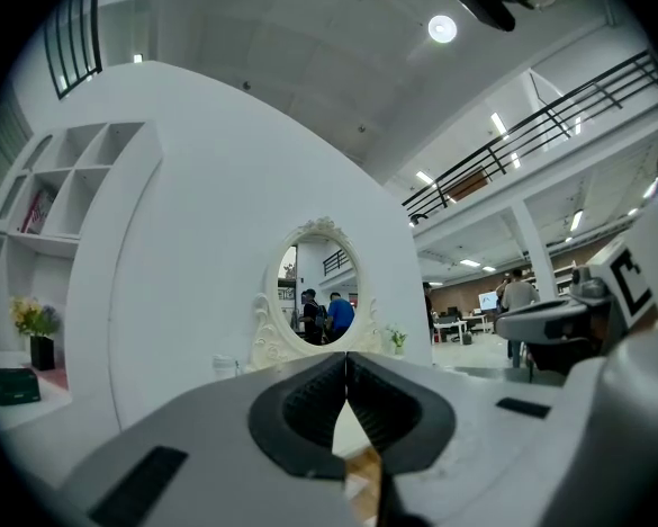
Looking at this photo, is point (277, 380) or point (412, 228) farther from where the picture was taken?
Point (412, 228)
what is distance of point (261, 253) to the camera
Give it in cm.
Approximately 77.7 cm
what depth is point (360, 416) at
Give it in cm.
Approximately 8.0 cm
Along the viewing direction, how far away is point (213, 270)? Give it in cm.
Approximately 66.2 cm
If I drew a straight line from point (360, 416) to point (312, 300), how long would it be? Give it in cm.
Approximately 78.0 cm
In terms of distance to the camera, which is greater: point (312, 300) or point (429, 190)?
Point (429, 190)
